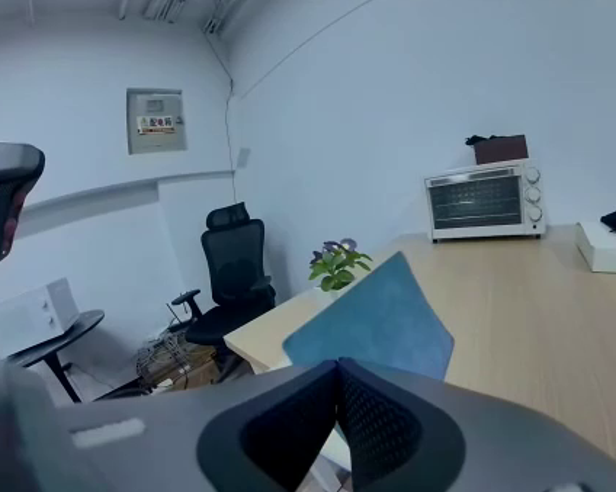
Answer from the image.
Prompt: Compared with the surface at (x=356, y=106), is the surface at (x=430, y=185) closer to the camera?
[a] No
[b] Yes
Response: [b]

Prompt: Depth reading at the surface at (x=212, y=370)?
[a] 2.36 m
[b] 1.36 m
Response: [b]

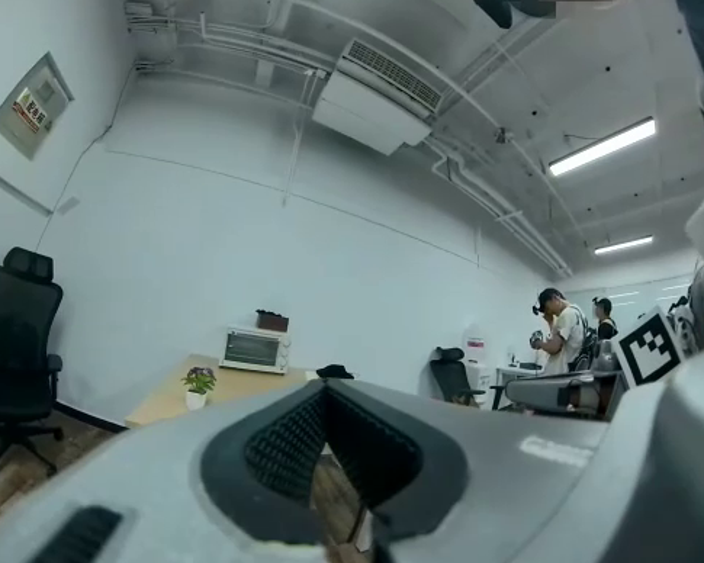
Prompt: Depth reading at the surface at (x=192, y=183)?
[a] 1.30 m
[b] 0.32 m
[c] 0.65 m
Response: [a]

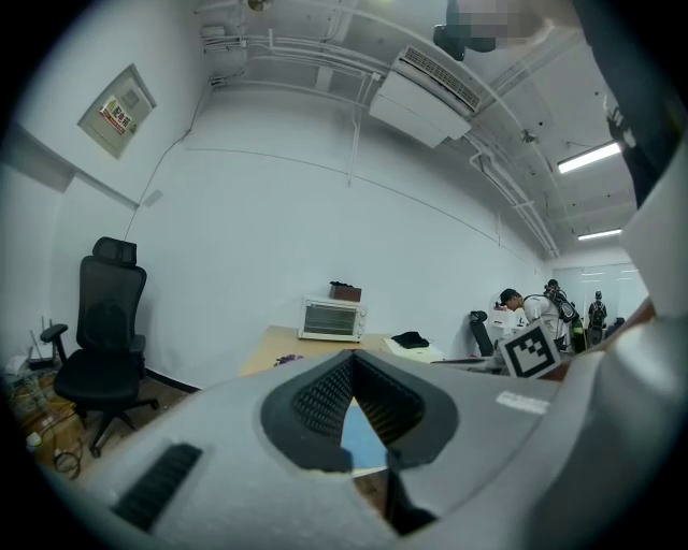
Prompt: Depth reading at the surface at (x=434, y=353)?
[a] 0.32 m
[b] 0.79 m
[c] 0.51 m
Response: [b]

